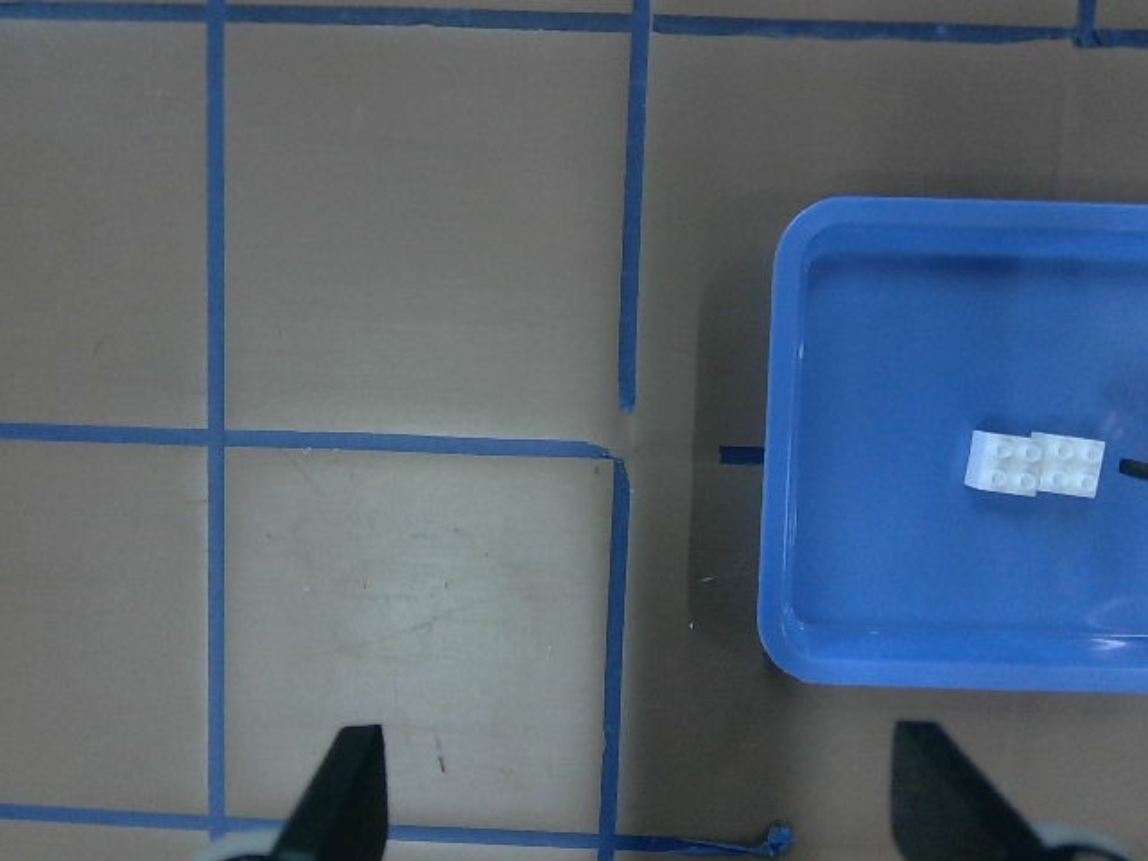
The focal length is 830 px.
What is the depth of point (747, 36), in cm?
46.7
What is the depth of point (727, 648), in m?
0.497
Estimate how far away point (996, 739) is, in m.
0.498
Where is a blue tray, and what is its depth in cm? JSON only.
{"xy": [935, 321], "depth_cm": 47.6}
